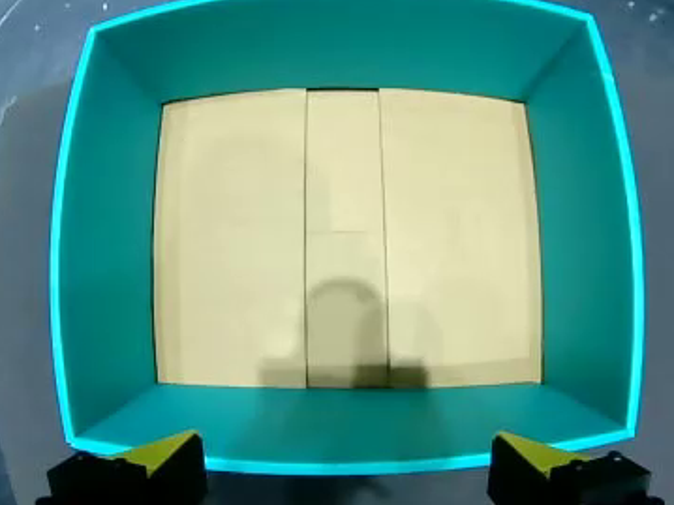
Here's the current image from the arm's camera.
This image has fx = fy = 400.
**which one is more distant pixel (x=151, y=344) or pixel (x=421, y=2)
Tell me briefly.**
Pixel (x=151, y=344), I'd say.

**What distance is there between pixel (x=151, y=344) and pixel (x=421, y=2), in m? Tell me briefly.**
Just about 0.350 m.

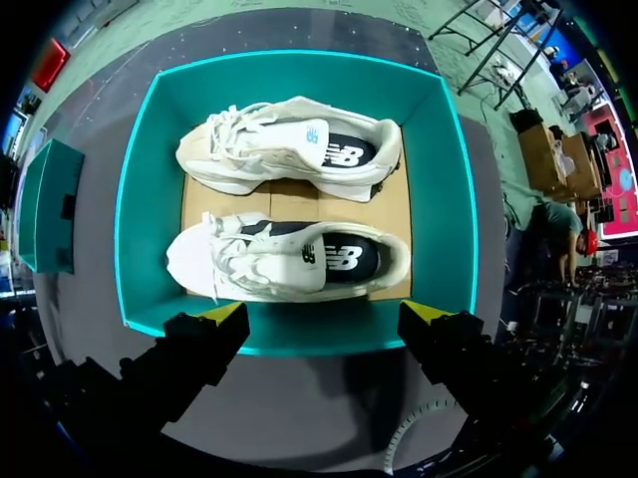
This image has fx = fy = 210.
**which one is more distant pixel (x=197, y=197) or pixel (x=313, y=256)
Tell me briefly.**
Pixel (x=197, y=197), I'd say.

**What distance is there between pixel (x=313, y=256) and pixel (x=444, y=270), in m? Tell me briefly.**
Just about 0.160 m.

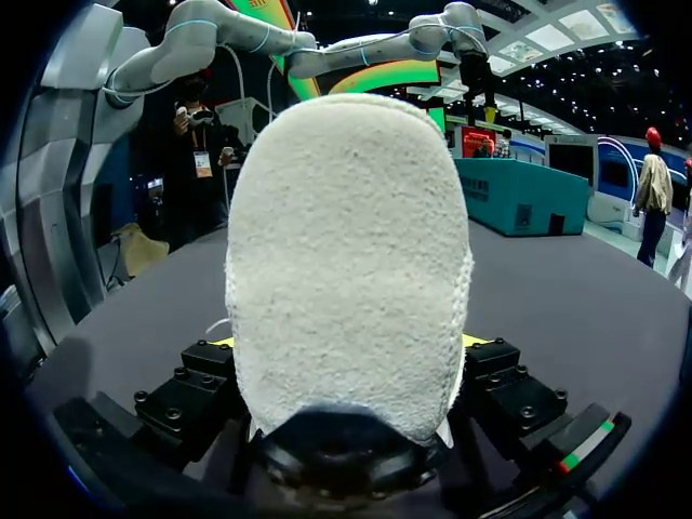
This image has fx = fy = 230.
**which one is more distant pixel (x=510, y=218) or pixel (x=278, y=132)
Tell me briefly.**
Pixel (x=510, y=218), I'd say.

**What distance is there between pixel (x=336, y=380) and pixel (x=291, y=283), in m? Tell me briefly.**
Just about 0.025 m.

